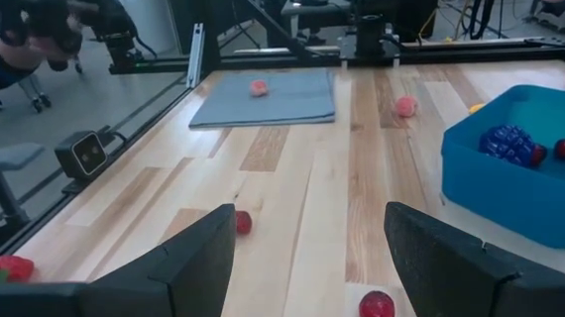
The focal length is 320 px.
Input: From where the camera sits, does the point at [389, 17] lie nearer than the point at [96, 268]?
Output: no
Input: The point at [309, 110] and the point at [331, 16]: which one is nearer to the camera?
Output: Closer: the point at [309, 110]
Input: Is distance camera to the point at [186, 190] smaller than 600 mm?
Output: yes
